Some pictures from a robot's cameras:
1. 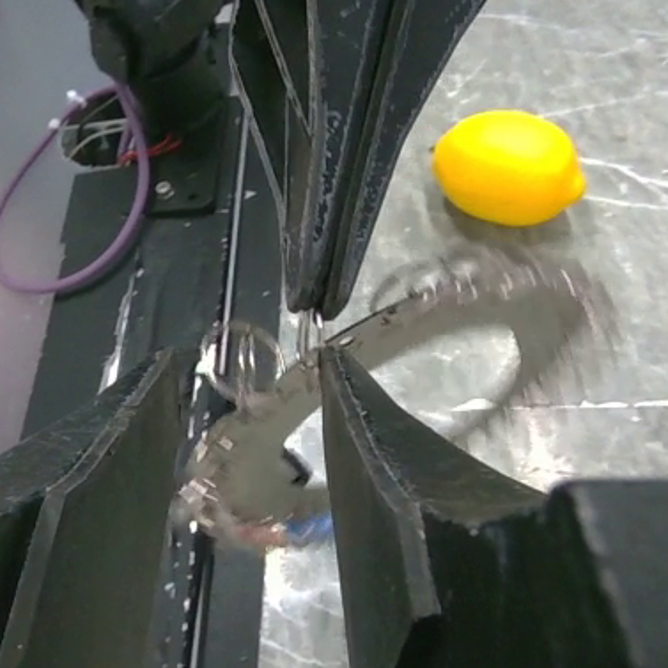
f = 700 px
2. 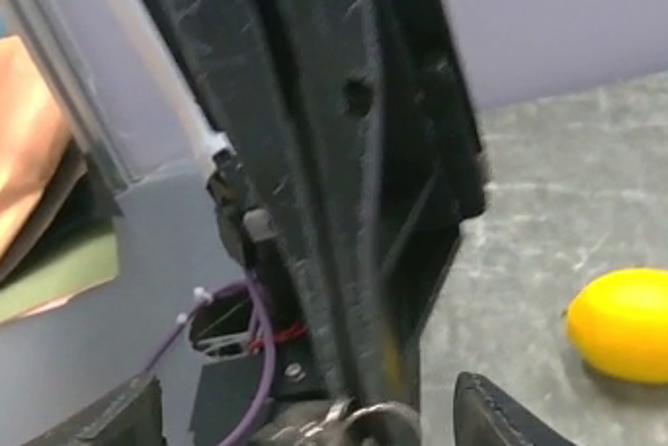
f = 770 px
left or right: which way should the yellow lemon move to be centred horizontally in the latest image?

Left.

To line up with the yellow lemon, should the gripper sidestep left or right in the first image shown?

Right.

